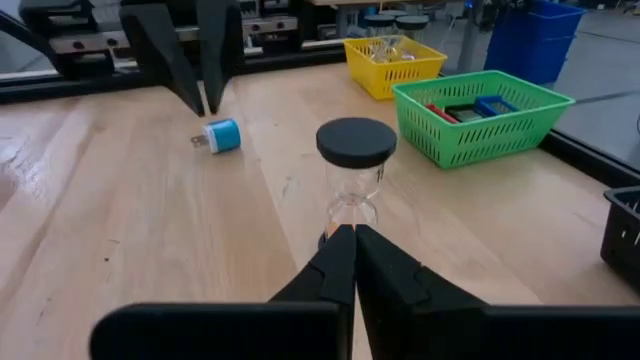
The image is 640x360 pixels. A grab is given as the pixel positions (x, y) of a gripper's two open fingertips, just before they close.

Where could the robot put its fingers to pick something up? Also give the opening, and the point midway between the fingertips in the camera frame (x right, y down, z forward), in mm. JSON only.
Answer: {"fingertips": [[301, 174], [409, 179]], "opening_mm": 68, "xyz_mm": [21, -4, 206]}

